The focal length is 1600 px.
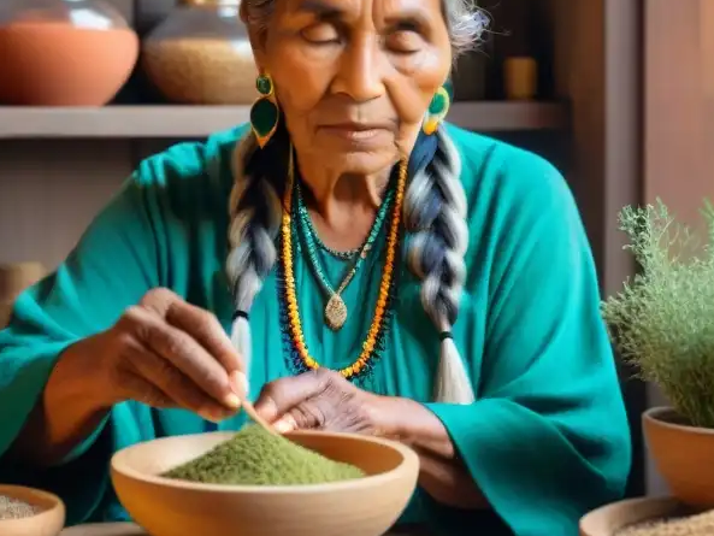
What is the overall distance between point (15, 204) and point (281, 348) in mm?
1135

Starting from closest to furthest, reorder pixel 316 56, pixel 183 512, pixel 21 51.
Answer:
pixel 183 512, pixel 316 56, pixel 21 51

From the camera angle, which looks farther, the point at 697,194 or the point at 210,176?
the point at 697,194

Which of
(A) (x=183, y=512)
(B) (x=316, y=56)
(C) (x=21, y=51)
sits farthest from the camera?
(C) (x=21, y=51)

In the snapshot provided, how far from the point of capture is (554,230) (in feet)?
6.15

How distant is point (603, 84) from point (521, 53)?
1.17ft

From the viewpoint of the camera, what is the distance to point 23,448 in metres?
1.69

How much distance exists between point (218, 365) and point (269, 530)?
177mm

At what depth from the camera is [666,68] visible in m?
2.62

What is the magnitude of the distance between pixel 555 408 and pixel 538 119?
1099 millimetres

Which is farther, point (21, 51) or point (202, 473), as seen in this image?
point (21, 51)

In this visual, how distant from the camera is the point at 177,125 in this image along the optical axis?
2.57 m

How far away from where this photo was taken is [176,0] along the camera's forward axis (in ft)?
8.77

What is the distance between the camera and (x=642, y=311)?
1514mm

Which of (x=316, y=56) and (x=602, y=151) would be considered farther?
(x=602, y=151)

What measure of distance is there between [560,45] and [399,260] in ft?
3.46

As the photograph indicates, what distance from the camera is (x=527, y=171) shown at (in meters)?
1.93

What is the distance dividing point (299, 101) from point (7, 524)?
1.94ft

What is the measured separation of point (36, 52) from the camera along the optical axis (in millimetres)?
2545

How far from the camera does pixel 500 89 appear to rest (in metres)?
2.91

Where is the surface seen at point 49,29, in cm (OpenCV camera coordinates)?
(-49, -38, 255)

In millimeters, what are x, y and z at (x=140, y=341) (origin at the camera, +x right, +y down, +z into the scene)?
(-203, 69, 1502)

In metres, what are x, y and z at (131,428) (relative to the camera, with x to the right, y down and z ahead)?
(-0.25, 0.18, 1.77)
